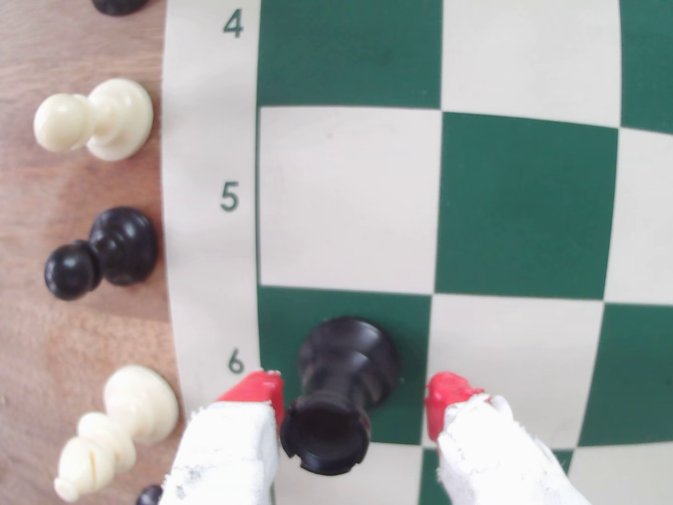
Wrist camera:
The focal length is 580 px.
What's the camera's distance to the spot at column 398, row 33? 10.8 cm
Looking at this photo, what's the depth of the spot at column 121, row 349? 13.7 cm
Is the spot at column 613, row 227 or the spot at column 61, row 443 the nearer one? The spot at column 613, row 227
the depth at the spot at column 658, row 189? 10.6 cm
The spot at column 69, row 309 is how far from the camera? 13.7 cm
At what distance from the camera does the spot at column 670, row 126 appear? 10.2 cm
